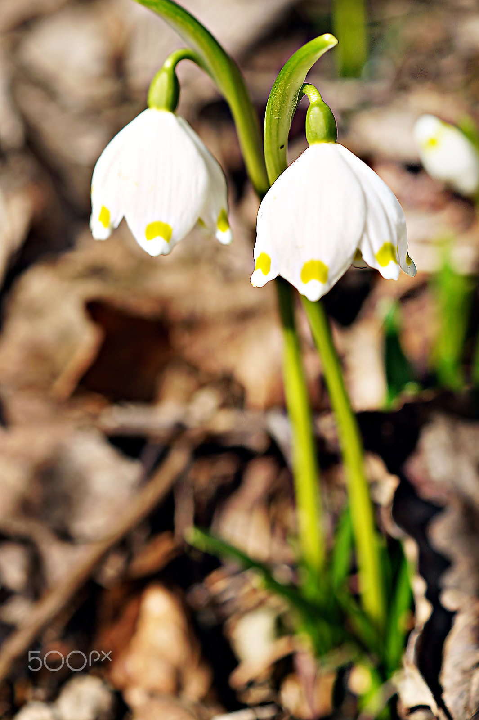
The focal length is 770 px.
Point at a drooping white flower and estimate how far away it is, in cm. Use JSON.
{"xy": [329, 222], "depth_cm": 11.5}
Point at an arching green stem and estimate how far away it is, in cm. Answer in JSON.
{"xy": [320, 325], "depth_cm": 13.9}
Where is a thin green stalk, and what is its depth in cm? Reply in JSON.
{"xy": [353, 469], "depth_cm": 15.0}
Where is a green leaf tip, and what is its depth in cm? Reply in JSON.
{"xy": [289, 101], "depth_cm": 11.9}
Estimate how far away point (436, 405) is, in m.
0.183
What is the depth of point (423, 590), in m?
0.158
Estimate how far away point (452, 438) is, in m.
0.182
